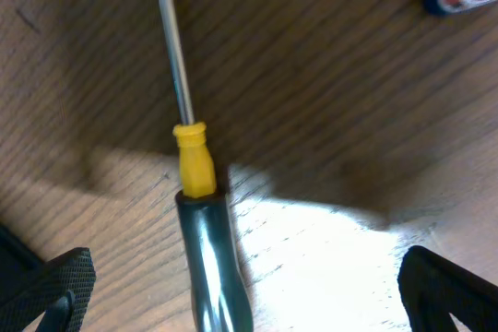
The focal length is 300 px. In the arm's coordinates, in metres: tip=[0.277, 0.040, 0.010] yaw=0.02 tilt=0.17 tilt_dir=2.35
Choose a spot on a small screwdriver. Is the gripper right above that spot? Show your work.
Small screwdriver: at (222, 314)
Going straight down, the gripper lands at: (237, 250)
Gap right in the image ≈ -0.004 m
Gap up in the image ≈ -0.024 m
Image right, in the arm's axes = (cos(yaw), sin(yaw)) = (cos(0.02), sin(0.02)) = (1.000, 0.020)
Image up, in the arm's axes = (-sin(yaw), cos(yaw)) = (-0.020, 1.000)
Move = gap right × image right + gap up × image up = -0.004 × (1.000, 0.020) + (-0.024) × (-0.020, 1.000) = (-0.004, -0.024) m
New position = tip + move = (0.277, 0.040) + (-0.004, -0.024) = (0.273, 0.016) m
Length of the move = √((-0.004)² + (-0.024)²) = 0.024 m
Lined up (within 0.02 m)? 0.024 ≥ 0.02, so no
